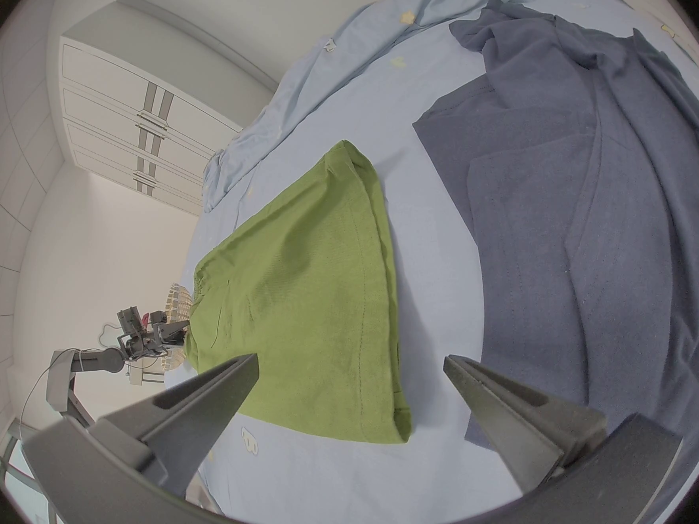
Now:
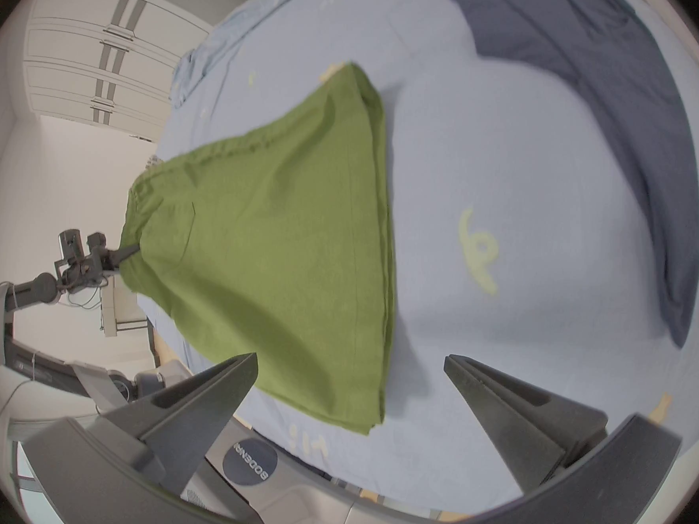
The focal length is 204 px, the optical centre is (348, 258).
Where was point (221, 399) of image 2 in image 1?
on the gripper
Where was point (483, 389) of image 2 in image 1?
on the gripper
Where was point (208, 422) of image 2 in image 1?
on the gripper
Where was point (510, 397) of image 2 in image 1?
on the gripper
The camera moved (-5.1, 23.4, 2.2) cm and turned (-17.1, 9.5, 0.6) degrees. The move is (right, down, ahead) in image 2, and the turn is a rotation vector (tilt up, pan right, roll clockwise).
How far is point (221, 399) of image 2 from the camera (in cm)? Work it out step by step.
Same point in image 1: it moves with the camera, so can't triangulate
Estimated depth ≈ 5.9 cm
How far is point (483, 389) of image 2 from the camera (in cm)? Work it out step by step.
Same point in image 1: it moves with the camera, so can't triangulate
Estimated depth ≈ 5.8 cm
